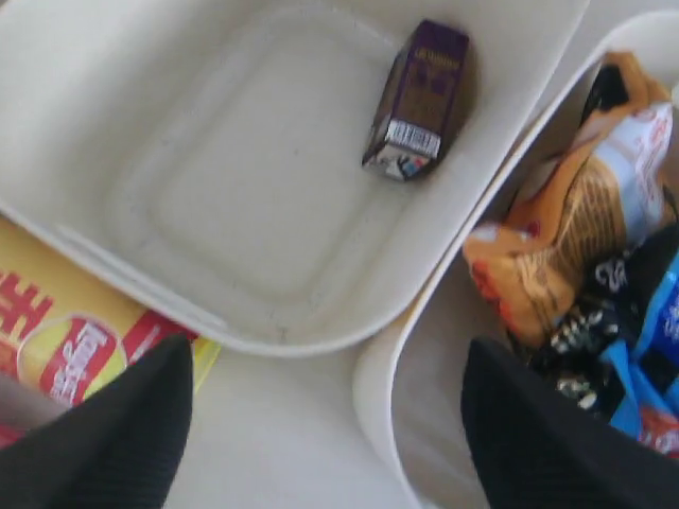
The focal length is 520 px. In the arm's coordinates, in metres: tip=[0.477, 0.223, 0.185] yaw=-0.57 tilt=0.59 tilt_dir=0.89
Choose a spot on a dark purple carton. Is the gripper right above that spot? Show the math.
Dark purple carton: at (417, 101)
Where the gripper would land: (305, 358)
Error right in the image ≈ 0.058 m
Error up in the image ≈ 0.144 m
Image right, in the arm's axes = (cos(yaw), sin(yaw)) = (cos(-0.57), sin(-0.57)) = (0.842, -0.540)
Image up, in the arm's axes = (-sin(yaw), cos(yaw)) = (0.540, 0.842)
Move = error right · image right + error up · image up = 0.058 · (0.842, -0.540) + 0.144 · (0.540, 0.842) = (0.127, 0.090) m
Goal = tip + move = (0.477, 0.223) + (0.127, 0.090) = (0.604, 0.313) m
Length of the move = √(0.127² + 0.090²) = 0.156 m
Lined up (within 0.02 m)? 0.156 ≥ 0.02, so no
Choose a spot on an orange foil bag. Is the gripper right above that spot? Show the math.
Orange foil bag: at (573, 245)
Where the gripper would land: (305, 358)
Error right in the image ≈ 0.109 m
Error up in the image ≈ 0.049 m
Image right, in the arm's axes = (cos(yaw), sin(yaw)) = (cos(-0.57), sin(-0.57)) = (0.842, -0.540)
Image up, in the arm's axes = (-sin(yaw), cos(yaw)) = (0.540, 0.842)
Move = error right · image right + error up · image up = 0.109 · (0.842, -0.540) + 0.049 · (0.540, 0.842) = (0.118, -0.018) m
Goal = tip + move = (0.477, 0.223) + (0.118, -0.018) = (0.595, 0.205) m
Length of the move = √(0.118² + (-0.018)²) = 0.119 m
Lined up (within 0.02 m)? 0.119 ≥ 0.02, so no
